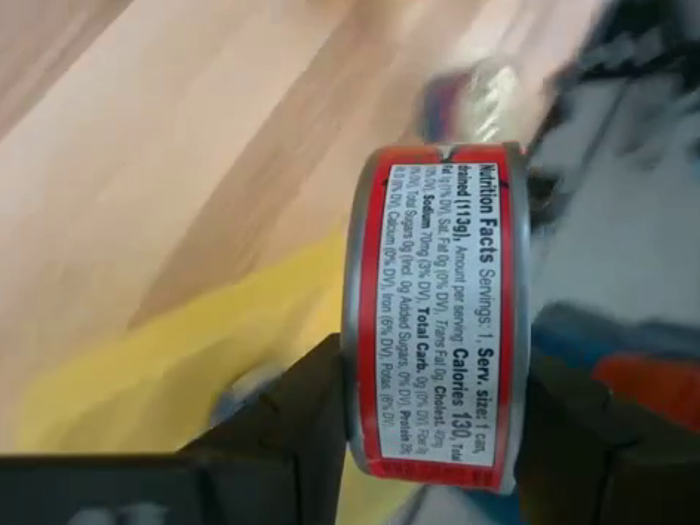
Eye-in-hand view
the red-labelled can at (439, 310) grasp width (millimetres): 33
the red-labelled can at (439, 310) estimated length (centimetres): 7
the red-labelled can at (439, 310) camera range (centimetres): 9
